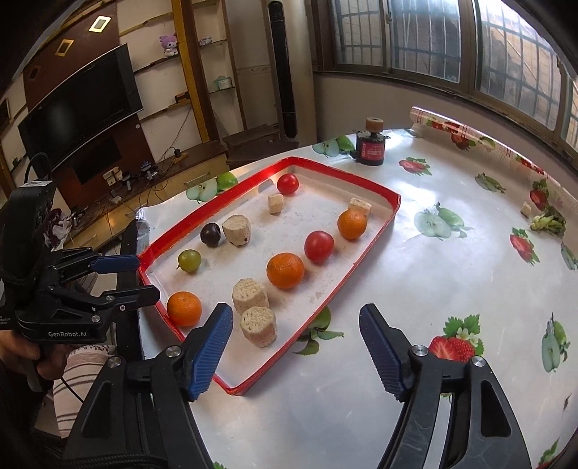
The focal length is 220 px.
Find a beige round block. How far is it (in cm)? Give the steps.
Position in the image: (257, 321)
Edge pixels: (240, 327), (276, 327)
Size in pixels = 276 - 240 = 36 px
Physical size ~ 2.8 cm
Depth = focal length * physical size / size in pixels = 220 * 2.8 / 36 = 17.1 cm
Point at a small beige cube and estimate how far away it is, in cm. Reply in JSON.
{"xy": [356, 204], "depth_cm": 26.9}
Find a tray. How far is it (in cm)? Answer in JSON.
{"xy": [324, 194], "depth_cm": 32.4}
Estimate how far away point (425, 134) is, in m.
0.482
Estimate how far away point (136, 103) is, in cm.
115.2
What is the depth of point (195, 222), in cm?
27.8
